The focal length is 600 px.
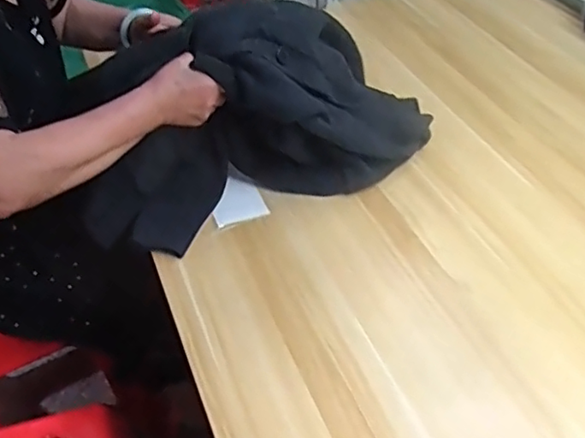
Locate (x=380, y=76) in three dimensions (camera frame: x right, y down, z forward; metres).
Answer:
(0.149, -0.243, 1.047)

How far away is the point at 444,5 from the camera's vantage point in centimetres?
124.6

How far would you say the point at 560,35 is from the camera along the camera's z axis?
3.922 feet

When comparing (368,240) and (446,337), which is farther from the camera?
(368,240)

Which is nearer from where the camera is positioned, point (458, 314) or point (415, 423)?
point (415, 423)

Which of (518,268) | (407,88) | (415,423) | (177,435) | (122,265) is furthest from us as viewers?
(177,435)

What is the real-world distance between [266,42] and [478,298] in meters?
0.404

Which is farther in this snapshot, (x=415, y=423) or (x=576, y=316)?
(x=576, y=316)

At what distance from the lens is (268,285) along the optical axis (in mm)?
719

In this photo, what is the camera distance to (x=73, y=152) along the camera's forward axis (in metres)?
0.630

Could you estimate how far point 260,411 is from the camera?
1.969ft

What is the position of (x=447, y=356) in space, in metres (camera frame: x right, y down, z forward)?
(0.170, 0.151, 0.665)

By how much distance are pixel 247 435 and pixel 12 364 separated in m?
0.541

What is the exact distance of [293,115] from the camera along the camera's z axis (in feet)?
2.418

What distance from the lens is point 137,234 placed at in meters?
0.789

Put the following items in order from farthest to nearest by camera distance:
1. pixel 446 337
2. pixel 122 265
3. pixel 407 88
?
pixel 407 88 > pixel 122 265 > pixel 446 337

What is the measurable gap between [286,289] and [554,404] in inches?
12.25

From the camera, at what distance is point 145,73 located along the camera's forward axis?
0.743m

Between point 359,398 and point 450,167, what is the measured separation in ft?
1.341

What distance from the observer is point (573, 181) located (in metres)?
0.897

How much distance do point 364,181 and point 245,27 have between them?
0.269m

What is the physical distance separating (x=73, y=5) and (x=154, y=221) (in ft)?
1.318

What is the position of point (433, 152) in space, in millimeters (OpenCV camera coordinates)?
(211, -99, 918)
